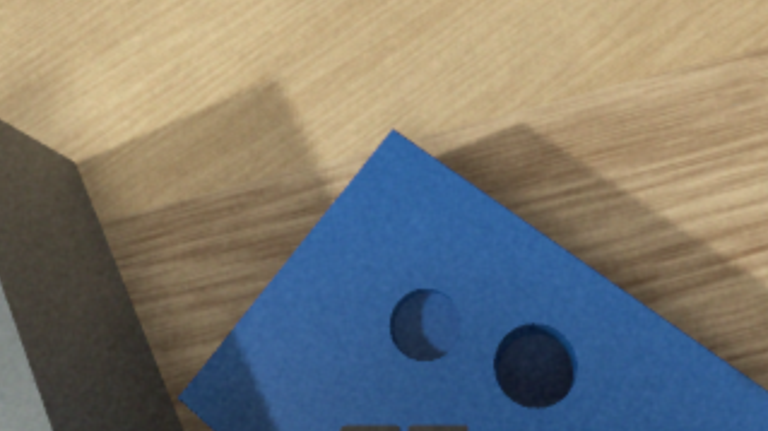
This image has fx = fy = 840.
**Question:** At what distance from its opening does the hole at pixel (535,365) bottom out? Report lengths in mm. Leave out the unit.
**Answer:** 28

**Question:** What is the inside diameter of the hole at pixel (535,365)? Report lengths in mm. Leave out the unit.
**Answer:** 21

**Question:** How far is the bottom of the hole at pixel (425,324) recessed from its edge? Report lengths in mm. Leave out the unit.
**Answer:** 7

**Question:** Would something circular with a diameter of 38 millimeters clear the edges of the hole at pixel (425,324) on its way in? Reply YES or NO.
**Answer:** NO

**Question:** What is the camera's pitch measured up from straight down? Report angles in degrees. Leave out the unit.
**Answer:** 17

